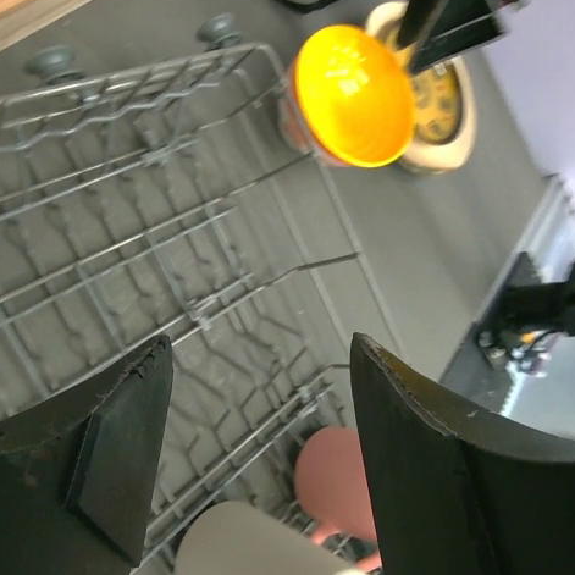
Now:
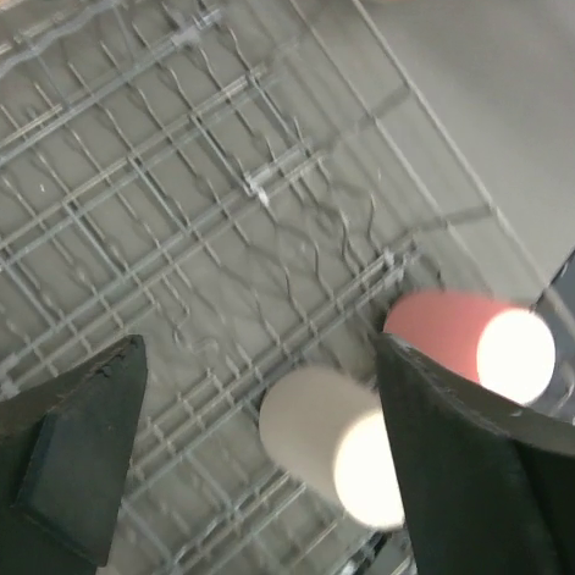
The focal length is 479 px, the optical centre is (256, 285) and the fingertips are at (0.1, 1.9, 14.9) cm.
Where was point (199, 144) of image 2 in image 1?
[148, 262]
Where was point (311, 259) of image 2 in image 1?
[238, 388]
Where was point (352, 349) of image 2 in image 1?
[266, 483]
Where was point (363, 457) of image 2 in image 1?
out of view
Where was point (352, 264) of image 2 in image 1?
[272, 396]
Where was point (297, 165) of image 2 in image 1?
[234, 295]
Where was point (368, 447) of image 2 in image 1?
out of view
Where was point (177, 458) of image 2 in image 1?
out of view
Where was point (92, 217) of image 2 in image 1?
[22, 325]
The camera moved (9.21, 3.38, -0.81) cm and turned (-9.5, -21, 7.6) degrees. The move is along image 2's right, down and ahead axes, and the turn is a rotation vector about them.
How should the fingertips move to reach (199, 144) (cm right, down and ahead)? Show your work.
Match in image 1: (148, 262)
Lens distortion: small
With the camera's turn undone = (148, 262) rotated by (9.5, 21, -7.6) degrees = (318, 184)
Shift in x = 318 - 199 = 119 px
Pixels from centre = 318 - 256 = 62 px
Depth = (focal length * move right - pixels from centre * move ahead) / shift = (479 * 9.21 - 62 * (-0.81)) / 119 = (4411.59 - (-50.22)) / 119 = 4461.81 / 119 = 37.5 cm
Right of the camera = (x - centre x) * depth / focal length = (199 - 256) * 37.5 / 479 = -4.5 cm
Down from the camera = (y - centre y) * depth / focal length = (144 - 285) * 37.5 / 479 = -11.0 cm
Offset = (right, down, depth) - fingertips = (-4.5, -11.0, 37.5) - (0.1, 1.9, 14.9) = (-4.6, -12.9, 22.6) cm
If I closed now, would that point be between the fingertips? no
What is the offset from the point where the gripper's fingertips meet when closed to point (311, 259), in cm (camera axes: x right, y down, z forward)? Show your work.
Match in image 1: (238, 388)
Lens distortion: small
With the camera's turn undone = (238, 388) rotated by (9.5, 21, -7.6) degrees = (427, 299)
Shift in x = 427 - 311 = 116 px
Pixels from centre = 427 - 256 = 171 px
Depth = (focal length * move right - pixels from centre * move ahead) / shift = (479 * 9.21 - 171 * (-0.81)) / 116 = (4411.59 - (-138.51)) / 116 = 4550.1 / 116 = 39.2 cm
Right of the camera = (x - centre x) * depth / focal length = (311 - 256) * 39.2 / 479 = 4.5 cm
Down from the camera = (y - centre y) * depth / focal length = (259 - 285) * 39.2 / 479 = -2.1 cm
Offset = (right, down, depth) - fingertips = (4.5, -2.1, 39.2) - (0.1, 1.9, 14.9) = (4.4, -4.0, 24.3) cm
If I closed now, would that point be between the fingertips? no
